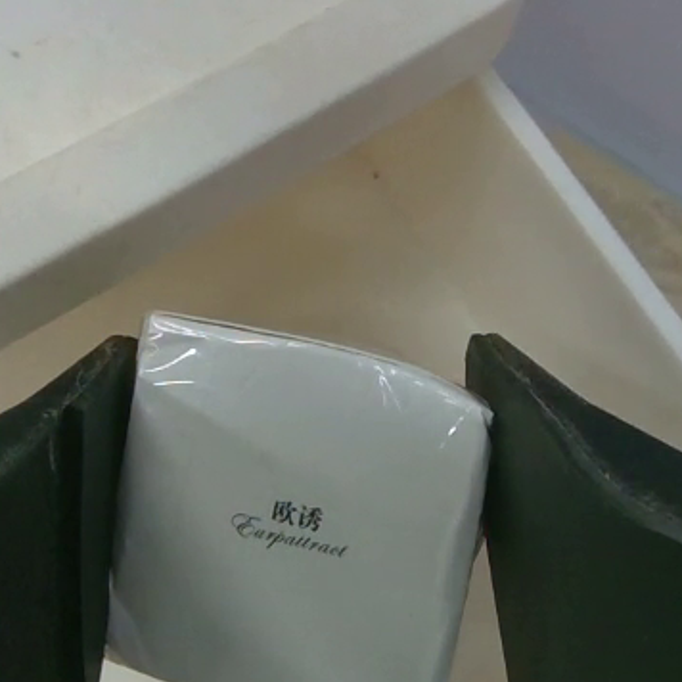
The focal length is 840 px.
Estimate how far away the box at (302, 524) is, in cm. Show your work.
Physical size ~ 5.3 cm
Endpoints: (119, 498), (477, 549)
Size in pixels = sqrt((477 - 119)**2 + (549 - 498)**2) = 362 px
Distance from the camera = focal length * physical size / size in pixels = 840 * 5.3 / 362 = 12.3 cm
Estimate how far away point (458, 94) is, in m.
0.169
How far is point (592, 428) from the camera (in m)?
0.100
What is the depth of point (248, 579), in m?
0.121
